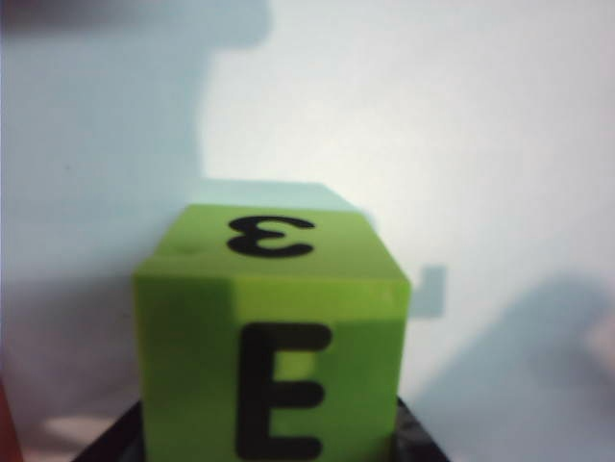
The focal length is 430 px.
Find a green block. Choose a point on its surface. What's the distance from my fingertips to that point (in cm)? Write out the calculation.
Where the fingertips would meet: at (273, 407), depth ≈ 9.5 cm
Green block: at (272, 317), depth ≈ 7.6 cm
Forward = object depth − fingertip depth = 7.6 − 9.5 = -1.9 cm
Right of the fingertips ≈ 0.2 cm
Down from the fingertips ≈ -2.3 cm
Total distance = √(forward² + right² + down²) = √((-1.9)² + 0.2² + (-2.3)²) = 3.0 cm
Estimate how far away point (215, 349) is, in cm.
7.7
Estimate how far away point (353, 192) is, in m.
0.125
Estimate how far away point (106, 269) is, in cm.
12.4
